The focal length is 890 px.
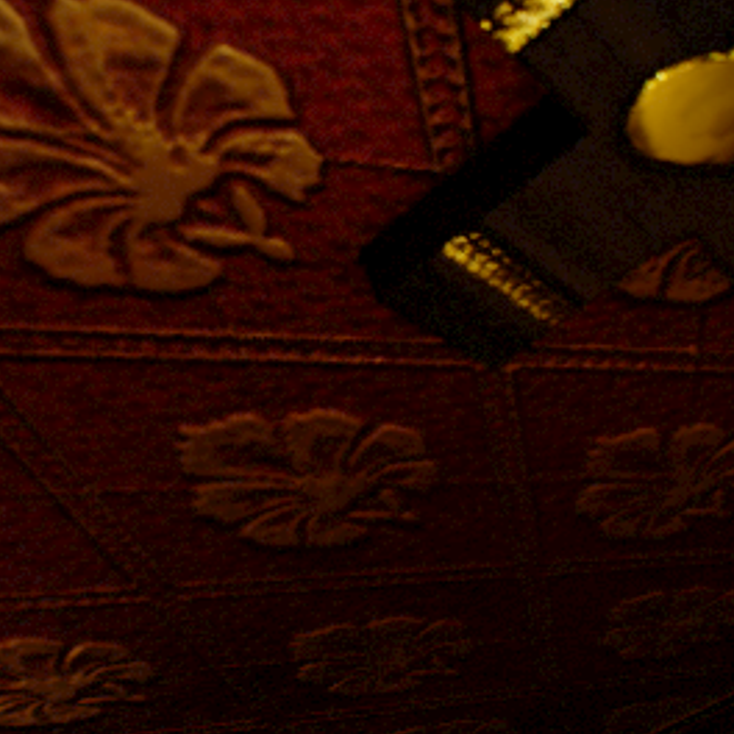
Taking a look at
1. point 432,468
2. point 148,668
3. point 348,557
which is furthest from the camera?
point 148,668

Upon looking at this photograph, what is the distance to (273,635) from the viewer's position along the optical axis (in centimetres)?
92

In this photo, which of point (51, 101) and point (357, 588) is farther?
point (357, 588)

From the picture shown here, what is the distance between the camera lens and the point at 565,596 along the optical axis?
1037 millimetres

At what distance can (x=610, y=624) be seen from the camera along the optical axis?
44.7 inches

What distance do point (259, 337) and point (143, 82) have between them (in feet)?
0.69

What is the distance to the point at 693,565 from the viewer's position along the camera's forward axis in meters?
1.06

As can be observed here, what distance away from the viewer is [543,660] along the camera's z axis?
117 centimetres

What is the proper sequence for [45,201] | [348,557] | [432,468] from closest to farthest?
[45,201]
[432,468]
[348,557]

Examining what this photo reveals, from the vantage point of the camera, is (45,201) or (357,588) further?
(357,588)

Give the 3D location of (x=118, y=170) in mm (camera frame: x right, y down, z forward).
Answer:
(-129, -101, 438)

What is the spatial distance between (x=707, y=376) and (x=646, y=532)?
255 millimetres

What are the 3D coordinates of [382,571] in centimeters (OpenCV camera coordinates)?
(1, 18, 88)

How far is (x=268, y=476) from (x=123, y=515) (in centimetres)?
11

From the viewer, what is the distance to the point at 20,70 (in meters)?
0.38

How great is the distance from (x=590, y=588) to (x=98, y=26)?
0.84 meters

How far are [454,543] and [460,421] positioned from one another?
0.20 m

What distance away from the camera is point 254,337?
22.5 inches

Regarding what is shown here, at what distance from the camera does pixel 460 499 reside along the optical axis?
81 centimetres

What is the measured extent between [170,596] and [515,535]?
0.32m

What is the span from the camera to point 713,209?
0.53 meters

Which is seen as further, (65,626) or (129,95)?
(65,626)

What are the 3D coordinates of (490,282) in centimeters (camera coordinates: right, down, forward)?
(7, -5, 53)
